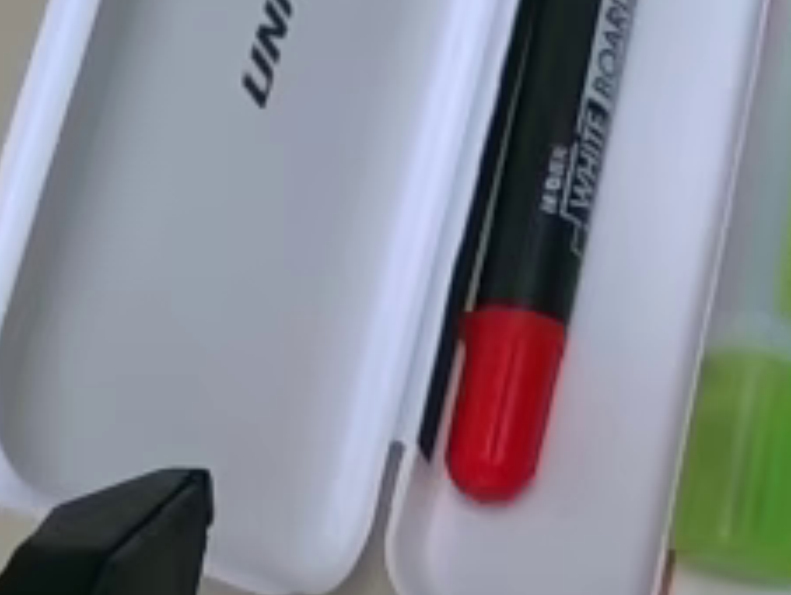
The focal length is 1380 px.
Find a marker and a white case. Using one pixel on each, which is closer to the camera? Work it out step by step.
Marker: pixel (582, 40), depth ≈ 25.6 cm
White case: pixel (208, 278), depth ≈ 21.2 cm
Comparison: 21.2 < 25.6
Answer: white case
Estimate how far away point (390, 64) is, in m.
0.249
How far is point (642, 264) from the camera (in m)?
0.255
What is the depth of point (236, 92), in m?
0.215
